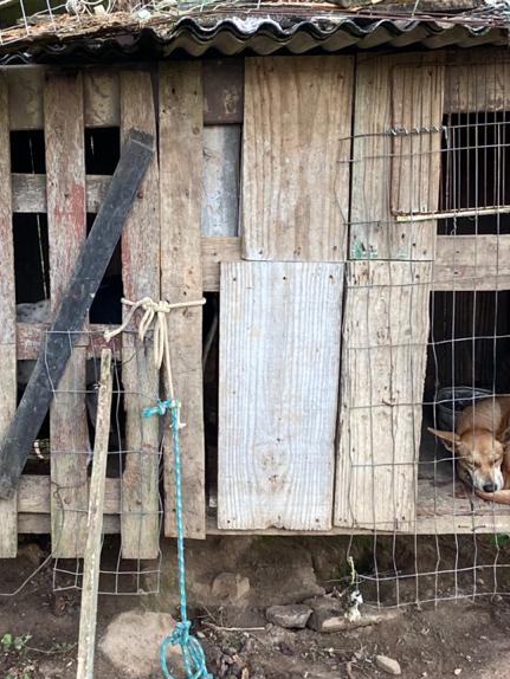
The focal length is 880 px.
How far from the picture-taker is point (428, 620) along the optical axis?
4.69 metres

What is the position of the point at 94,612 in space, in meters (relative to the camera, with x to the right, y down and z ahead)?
(-0.57, 0.97, 3.10)

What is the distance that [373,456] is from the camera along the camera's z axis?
4075 millimetres

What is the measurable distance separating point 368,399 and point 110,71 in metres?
1.83

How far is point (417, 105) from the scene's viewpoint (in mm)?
3745

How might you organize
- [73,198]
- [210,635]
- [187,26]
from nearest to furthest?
1. [187,26]
2. [73,198]
3. [210,635]

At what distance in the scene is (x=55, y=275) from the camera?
3.81m

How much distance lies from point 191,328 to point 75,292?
0.54 metres

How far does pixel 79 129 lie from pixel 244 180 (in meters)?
0.74

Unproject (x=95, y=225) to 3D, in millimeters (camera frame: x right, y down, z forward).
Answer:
(-692, -494, 3749)

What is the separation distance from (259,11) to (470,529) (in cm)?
257

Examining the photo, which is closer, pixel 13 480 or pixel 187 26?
pixel 187 26

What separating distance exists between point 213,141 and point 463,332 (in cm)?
262

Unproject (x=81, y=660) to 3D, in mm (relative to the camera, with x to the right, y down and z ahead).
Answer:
(-592, 1089, 2969)

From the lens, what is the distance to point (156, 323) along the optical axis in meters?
3.86

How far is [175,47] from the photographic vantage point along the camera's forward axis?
340 cm

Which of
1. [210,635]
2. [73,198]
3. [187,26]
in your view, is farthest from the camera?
[210,635]

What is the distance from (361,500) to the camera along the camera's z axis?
4.12 m

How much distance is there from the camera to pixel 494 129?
4360 mm

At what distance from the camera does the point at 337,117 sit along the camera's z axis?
147 inches

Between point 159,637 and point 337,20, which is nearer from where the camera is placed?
point 337,20

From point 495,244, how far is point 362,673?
2.19 meters

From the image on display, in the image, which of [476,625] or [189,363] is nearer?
[189,363]
